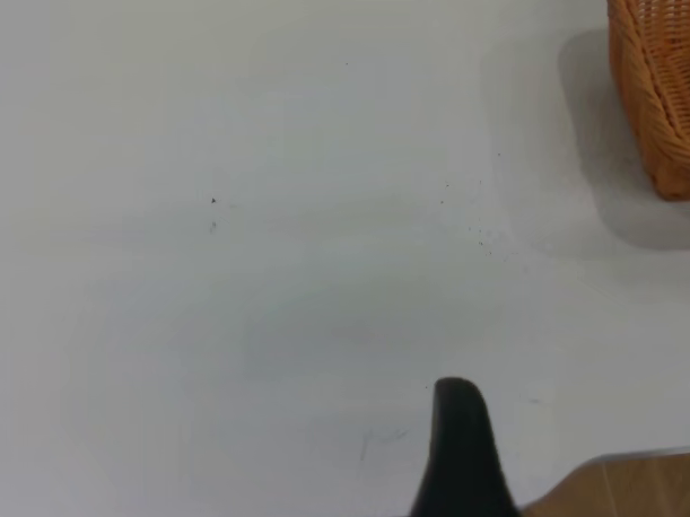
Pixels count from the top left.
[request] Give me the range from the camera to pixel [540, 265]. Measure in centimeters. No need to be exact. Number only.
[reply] 47
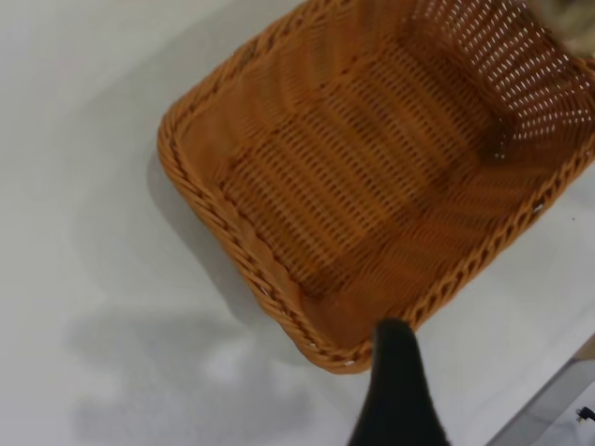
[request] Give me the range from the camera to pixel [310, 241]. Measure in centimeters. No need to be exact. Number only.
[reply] 43
